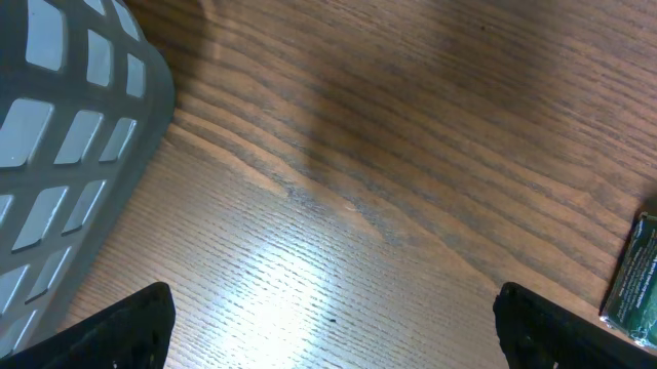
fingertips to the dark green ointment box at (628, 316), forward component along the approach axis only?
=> 5.3 cm
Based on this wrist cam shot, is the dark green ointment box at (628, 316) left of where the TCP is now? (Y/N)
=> N
